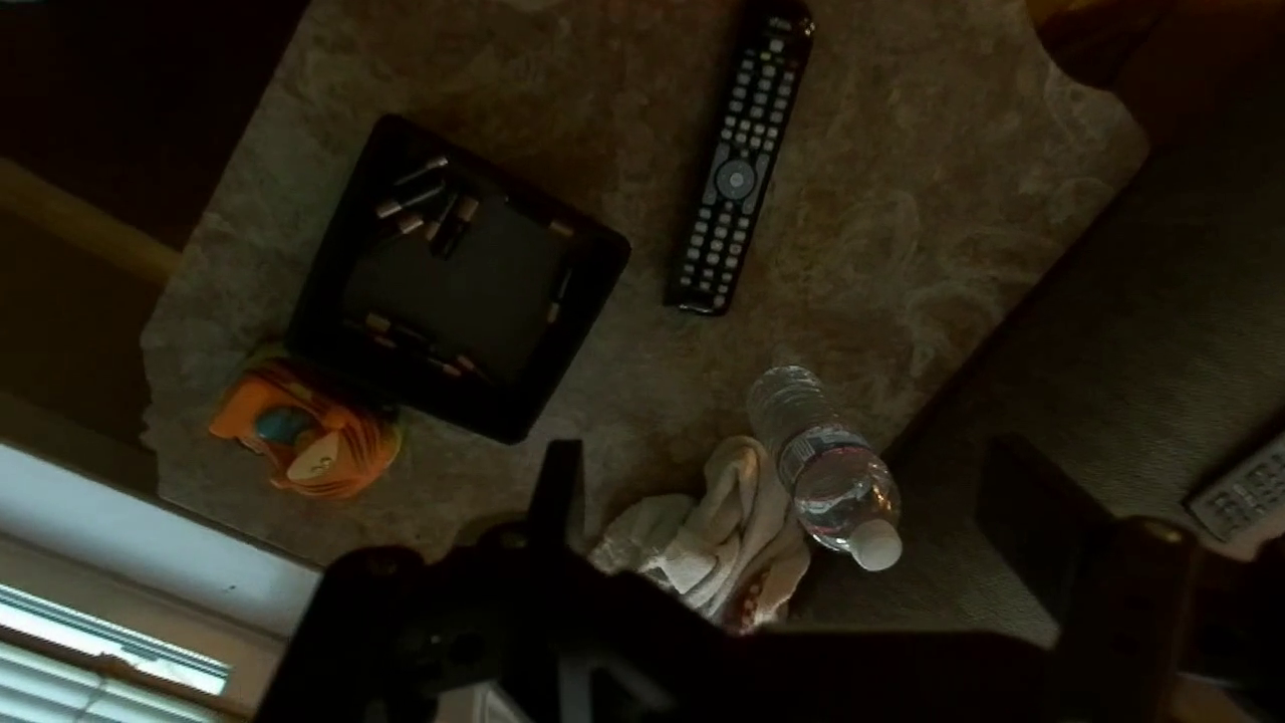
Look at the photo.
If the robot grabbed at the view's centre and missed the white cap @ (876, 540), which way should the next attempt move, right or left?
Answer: right
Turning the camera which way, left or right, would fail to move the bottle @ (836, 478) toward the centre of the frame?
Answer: left
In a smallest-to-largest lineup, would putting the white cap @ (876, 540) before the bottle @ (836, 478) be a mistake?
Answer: no
